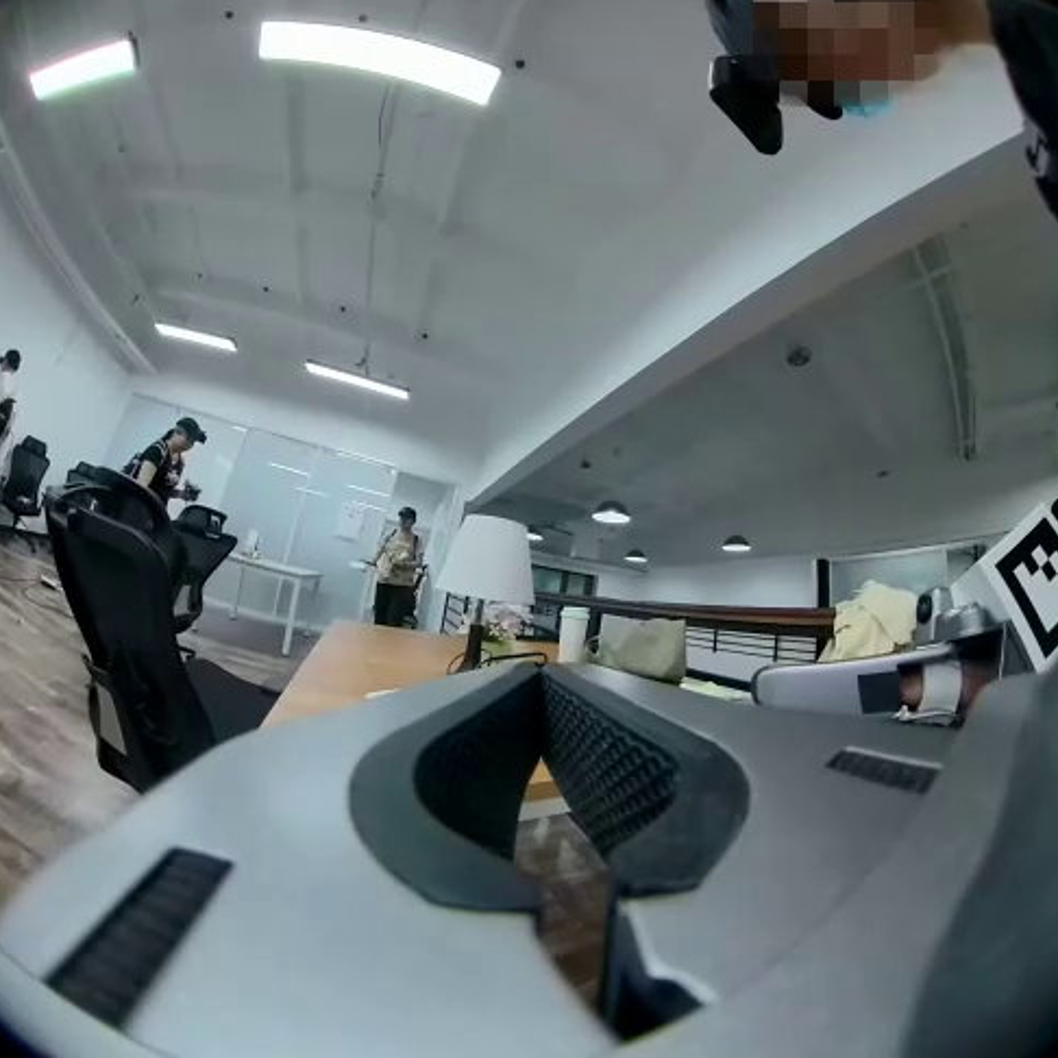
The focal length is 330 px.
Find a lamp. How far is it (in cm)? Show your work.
Pixel: (490, 556)
Endpoints: (459, 594), (532, 587)
Span in pixels = sqrt((532 - 459)^2 + (594 - 587)^2) = 73 px
Real span: about 14.6 cm
Distance = focal length * real span / span in pixels = 330 * 14.6 / 73 = 66.0 cm
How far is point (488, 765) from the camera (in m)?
0.071
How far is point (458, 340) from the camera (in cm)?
365.7
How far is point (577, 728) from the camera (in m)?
0.078
